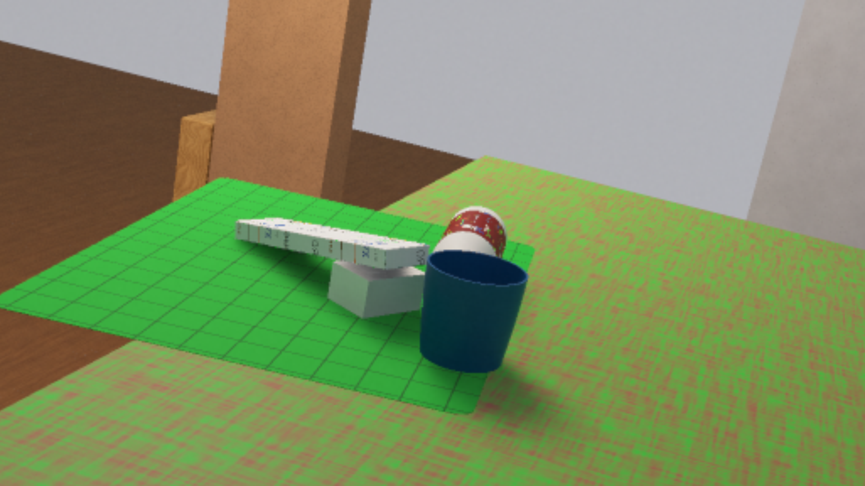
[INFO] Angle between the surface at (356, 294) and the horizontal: 90°
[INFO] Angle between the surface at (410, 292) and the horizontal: 90°
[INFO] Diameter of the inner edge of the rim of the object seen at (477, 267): 0.074 metres
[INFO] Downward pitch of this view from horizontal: 17°
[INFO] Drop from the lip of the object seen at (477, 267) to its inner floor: 0.064 metres
